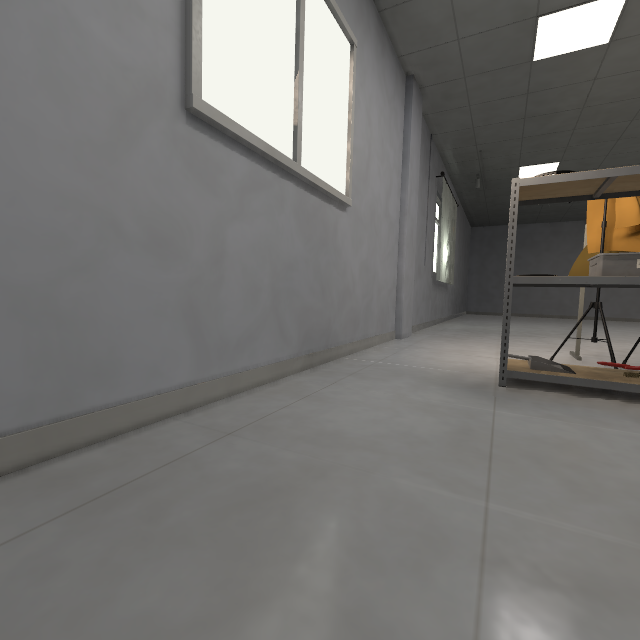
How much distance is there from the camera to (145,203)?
3.954 feet

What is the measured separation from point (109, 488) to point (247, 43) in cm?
184.6

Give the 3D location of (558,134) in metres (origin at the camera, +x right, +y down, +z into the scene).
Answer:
(3.546, -2.758, 5.175)

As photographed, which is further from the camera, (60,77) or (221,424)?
(221,424)

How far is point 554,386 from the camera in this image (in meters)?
2.01

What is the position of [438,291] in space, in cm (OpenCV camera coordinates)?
(229.6, -55.2, 674.2)

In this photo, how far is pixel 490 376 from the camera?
7.307 feet

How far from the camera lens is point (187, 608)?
20.93 inches

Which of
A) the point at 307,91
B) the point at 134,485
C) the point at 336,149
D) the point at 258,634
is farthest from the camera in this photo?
the point at 336,149

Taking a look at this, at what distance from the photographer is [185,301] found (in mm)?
1381

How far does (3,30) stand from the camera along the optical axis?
848mm

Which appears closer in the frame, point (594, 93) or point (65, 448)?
point (65, 448)

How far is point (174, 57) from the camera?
1.27 m

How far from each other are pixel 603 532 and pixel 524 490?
173mm

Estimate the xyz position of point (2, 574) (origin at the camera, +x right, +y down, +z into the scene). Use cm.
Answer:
(-53.3, 42.7, 58.4)

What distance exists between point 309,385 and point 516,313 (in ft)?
37.88

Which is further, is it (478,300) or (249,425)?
(478,300)

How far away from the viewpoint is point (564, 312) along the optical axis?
1080.7cm

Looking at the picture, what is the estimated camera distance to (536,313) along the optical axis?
11.15 m

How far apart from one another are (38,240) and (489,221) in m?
12.09

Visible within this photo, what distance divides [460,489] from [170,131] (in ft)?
4.91

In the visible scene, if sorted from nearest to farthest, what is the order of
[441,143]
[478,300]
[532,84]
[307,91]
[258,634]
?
[258,634] → [307,91] → [532,84] → [441,143] → [478,300]

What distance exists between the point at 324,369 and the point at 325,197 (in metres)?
1.17
